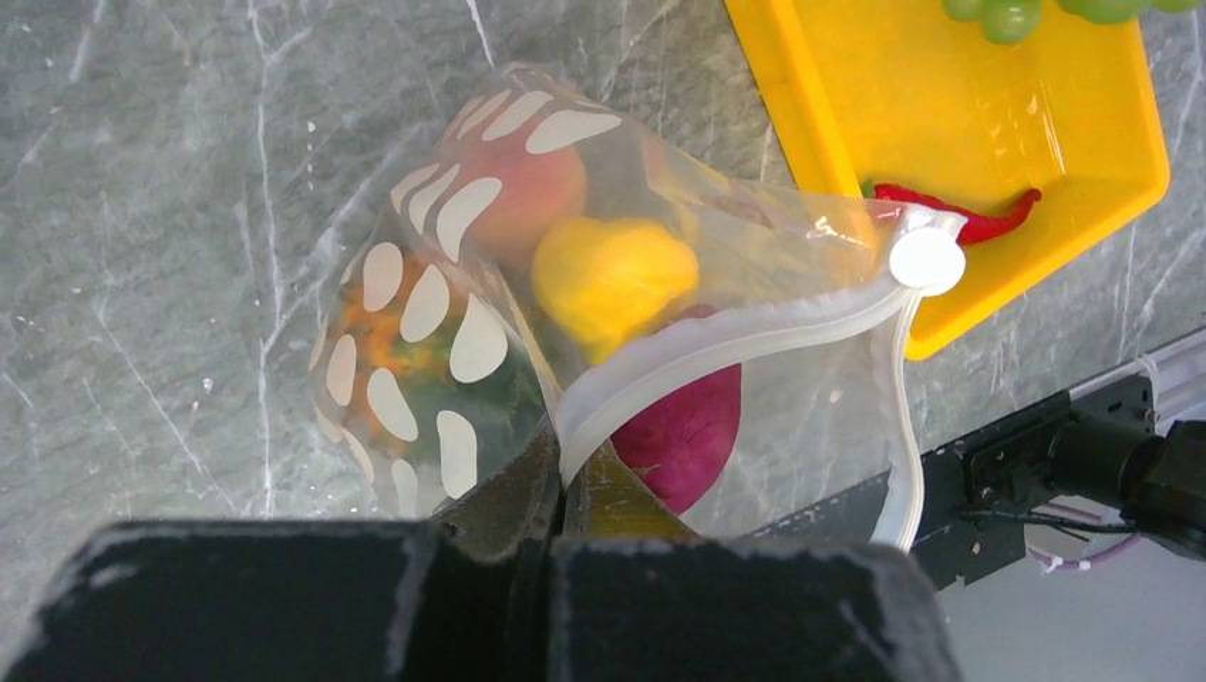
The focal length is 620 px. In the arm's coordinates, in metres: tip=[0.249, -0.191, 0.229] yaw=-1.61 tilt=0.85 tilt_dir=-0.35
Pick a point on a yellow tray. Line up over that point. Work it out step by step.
Yellow tray: at (932, 110)
Going straight down, the gripper lands at: (470, 341)
Error right in the picture ~ 0.315 m
Error up in the picture ~ 0.157 m
Picture right, in the arm's axes = (cos(yaw), sin(yaw)) = (cos(-1.61), sin(-1.61)) = (-0.039, -0.999)
Picture up, in the arm's axes = (-sin(yaw), cos(yaw)) = (0.999, -0.039)
Move = error right * picture right + error up * picture up = 0.315 * (-0.039, -0.999) + 0.157 * (0.999, -0.039) = (0.145, -0.321) m
New position = tip + move = (0.249, -0.191) + (0.145, -0.321) = (0.394, -0.512) m
Length of the move = sqrt(0.145**2 + (-0.321)**2) = 0.352 m
Lined up before moving (within 0.02 m)? 0.352 >= 0.02, so no
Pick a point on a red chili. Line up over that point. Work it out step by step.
Red chili: at (986, 228)
Going straight down, the gripper lands at: (470, 341)
Error right in the picture ~ 0.350 m
Error up in the picture ~ 0.077 m
Picture right, in the arm's axes = (cos(yaw), sin(yaw)) = (cos(-1.61), sin(-1.61)) = (-0.039, -0.999)
Picture up, in the arm's axes = (-sin(yaw), cos(yaw)) = (0.999, -0.039)
Move = error right * picture right + error up * picture up = 0.350 * (-0.039, -0.999) + 0.077 * (0.999, -0.039) = (0.063, -0.353) m
New position = tip + move = (0.249, -0.191) + (0.063, -0.353) = (0.312, -0.544) m
Length of the move = sqrt(0.063**2 + (-0.353)**2) = 0.359 m
Lined up before moving (within 0.02 m)? 0.359 >= 0.02, so no
